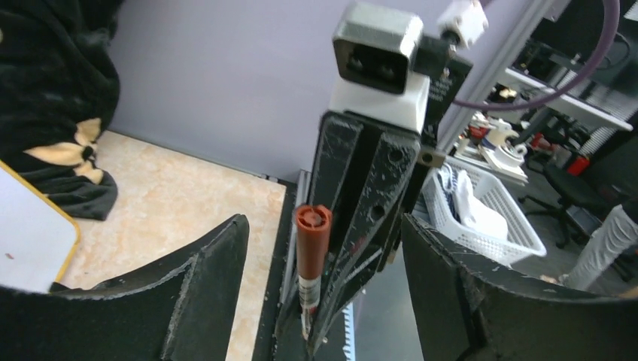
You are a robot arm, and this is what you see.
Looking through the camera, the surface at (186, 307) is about 8 centimetres away.
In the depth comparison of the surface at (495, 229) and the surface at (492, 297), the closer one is the surface at (492, 297).
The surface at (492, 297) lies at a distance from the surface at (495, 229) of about 87 centimetres.
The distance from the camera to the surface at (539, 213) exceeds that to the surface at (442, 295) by 301 centimetres.
